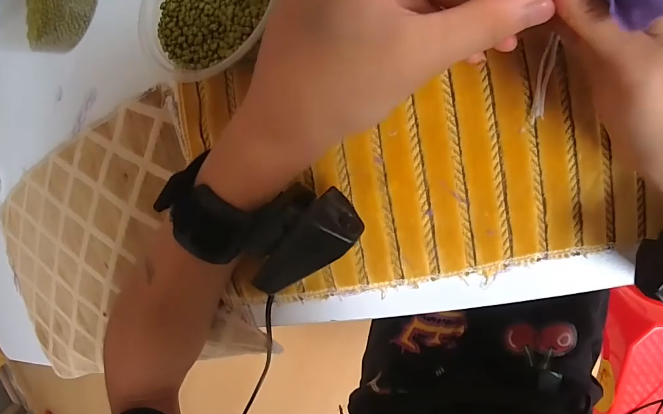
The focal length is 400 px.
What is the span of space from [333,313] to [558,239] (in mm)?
147

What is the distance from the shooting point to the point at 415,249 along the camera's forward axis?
0.226 m

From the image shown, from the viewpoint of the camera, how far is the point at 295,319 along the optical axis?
264 millimetres

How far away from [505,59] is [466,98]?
0.105ft

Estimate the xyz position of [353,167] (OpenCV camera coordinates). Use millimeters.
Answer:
(12, -23, 230)

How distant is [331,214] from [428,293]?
8.8 cm

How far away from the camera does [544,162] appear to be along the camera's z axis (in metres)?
0.198

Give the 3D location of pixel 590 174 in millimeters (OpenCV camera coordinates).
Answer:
(143, -21, 190)

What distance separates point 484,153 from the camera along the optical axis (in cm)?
20.8

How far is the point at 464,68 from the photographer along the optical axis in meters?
0.204

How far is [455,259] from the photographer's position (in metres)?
0.221

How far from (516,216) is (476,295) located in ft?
0.179

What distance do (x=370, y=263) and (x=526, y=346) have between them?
254 millimetres

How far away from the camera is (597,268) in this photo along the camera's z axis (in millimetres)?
198

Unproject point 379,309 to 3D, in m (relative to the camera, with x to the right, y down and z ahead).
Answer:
(0.029, 0.063, 0.242)

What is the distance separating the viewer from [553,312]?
0.347 m

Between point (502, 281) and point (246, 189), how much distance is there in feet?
0.509

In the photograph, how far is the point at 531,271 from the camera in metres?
0.210
